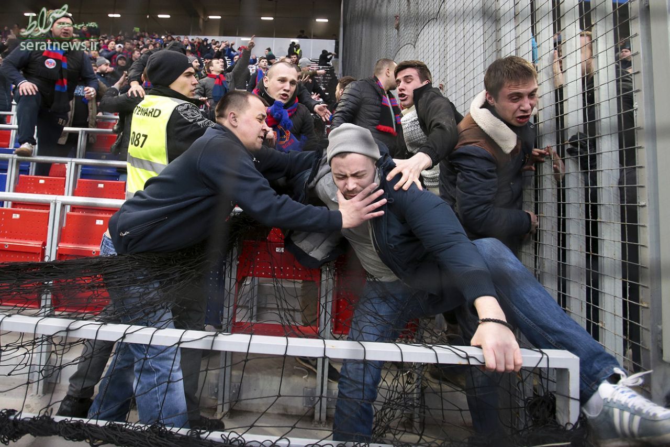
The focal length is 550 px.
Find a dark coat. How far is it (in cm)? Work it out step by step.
Location: (210, 191)
Opposite edges: (109, 221), (312, 162)
Apparent size = √((312 - 109)² + (221 - 162)²) = 211 px
Physical size ≈ 83.7 cm
Distance from the camera = focal length × physical size / apparent size = 550 × 83.7 / 211 = 218.2 cm
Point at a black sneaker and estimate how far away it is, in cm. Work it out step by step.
Location: (313, 367)
Opposite edges: (296, 357), (339, 377)
Apparent size = √((339 - 296)² + (377 - 357)²) = 47 px
Physical size ≈ 25.5 cm
Distance from the camera = focal length × physical size / apparent size = 550 × 25.5 / 47 = 298.4 cm
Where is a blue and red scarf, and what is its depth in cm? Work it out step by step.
Location: (60, 81)
Opposite edges: (49, 43), (63, 112)
Apparent size = √((63 - 49)² + (112 - 43)²) = 70 px
Physical size ≈ 55.3 cm
Distance from the camera = focal length × physical size / apparent size = 550 × 55.3 / 70 = 434.5 cm
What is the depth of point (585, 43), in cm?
231.0
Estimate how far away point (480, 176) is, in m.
2.37
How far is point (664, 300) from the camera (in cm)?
190.6
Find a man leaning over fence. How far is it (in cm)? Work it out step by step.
Location: (199, 222)
Opposite edges: (100, 418), (266, 104)
Apparent size = √((266 - 100)² + (418 - 104)²) = 355 px
Physical size ≈ 140.6 cm
Distance from the camera = focal length × physical size / apparent size = 550 × 140.6 / 355 = 217.8 cm
